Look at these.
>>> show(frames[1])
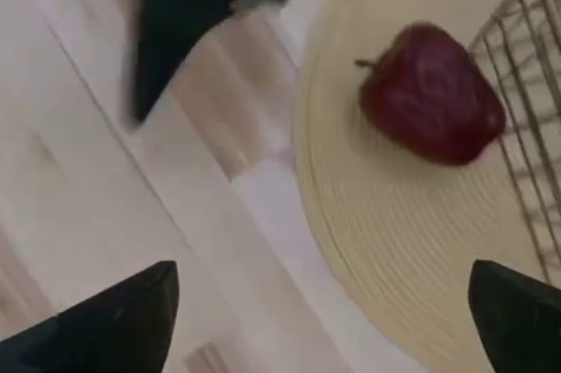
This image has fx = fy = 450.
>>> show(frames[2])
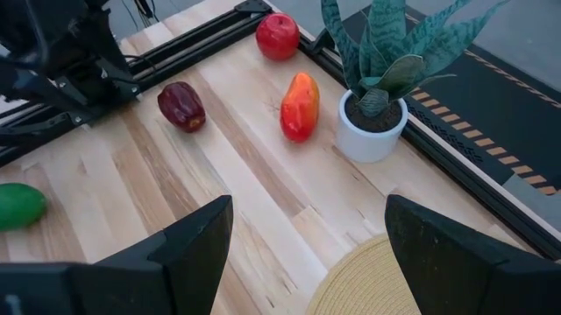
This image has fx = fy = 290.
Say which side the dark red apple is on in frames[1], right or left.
right
